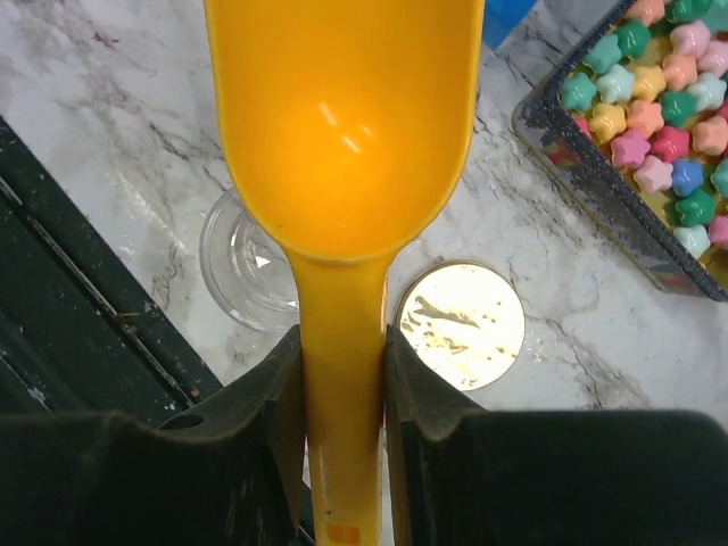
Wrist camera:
Input: How far away does point (x=433, y=39) sit from the point where this was shot?
(A) 10 centimetres
(B) 6 centimetres
Output: A
Input: what depth is point (x=651, y=231) at
(A) 17 centimetres
(B) 25 centimetres
Output: B
Input: Can you tell how far point (x=443, y=394) is from the camera?
(A) 9 centimetres
(B) 2 centimetres
(C) 4 centimetres
Output: A
